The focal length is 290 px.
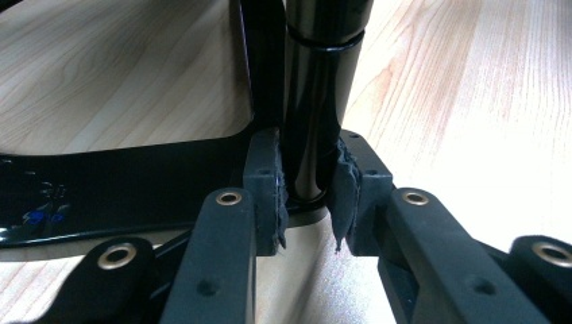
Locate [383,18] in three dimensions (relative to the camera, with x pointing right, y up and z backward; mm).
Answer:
(68, 100, -203)

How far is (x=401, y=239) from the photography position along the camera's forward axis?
0.066 metres

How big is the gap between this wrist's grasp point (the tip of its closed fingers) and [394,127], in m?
0.063

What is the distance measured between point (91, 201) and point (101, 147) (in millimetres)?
34

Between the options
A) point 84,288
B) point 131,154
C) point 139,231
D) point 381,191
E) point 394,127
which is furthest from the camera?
point 394,127

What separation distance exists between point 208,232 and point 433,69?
17.0 centimetres

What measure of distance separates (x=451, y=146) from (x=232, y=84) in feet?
0.388

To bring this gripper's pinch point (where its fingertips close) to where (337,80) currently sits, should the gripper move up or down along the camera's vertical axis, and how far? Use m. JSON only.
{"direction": "up", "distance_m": 0.021}

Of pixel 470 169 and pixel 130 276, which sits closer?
pixel 130 276

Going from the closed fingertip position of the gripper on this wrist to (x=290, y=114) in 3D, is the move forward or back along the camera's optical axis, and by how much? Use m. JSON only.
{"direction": "back", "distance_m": 0.031}

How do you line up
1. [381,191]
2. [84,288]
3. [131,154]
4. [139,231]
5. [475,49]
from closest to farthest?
[84,288] < [381,191] < [139,231] < [131,154] < [475,49]

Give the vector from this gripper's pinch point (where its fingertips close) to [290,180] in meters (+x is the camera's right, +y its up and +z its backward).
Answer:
(-0.008, -0.004, 0.014)

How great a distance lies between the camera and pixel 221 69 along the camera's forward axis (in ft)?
0.554

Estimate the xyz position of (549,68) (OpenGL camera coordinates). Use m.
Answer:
(0.163, 0.058, -0.180)

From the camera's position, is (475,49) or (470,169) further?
(475,49)

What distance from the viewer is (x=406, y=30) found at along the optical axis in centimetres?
19.6

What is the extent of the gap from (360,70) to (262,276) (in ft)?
0.416

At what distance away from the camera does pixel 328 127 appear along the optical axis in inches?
3.18

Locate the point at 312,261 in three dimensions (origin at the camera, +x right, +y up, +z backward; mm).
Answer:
(10, -38, -113)

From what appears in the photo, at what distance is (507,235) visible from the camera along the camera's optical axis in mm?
121

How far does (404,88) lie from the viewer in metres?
0.166

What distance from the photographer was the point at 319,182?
0.097 m

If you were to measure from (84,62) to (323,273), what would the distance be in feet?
0.572

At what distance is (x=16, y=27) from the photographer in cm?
18.3

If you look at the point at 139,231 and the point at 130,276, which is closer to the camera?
the point at 130,276

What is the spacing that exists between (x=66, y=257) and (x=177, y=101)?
0.085 metres

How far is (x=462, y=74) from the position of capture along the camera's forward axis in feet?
0.569
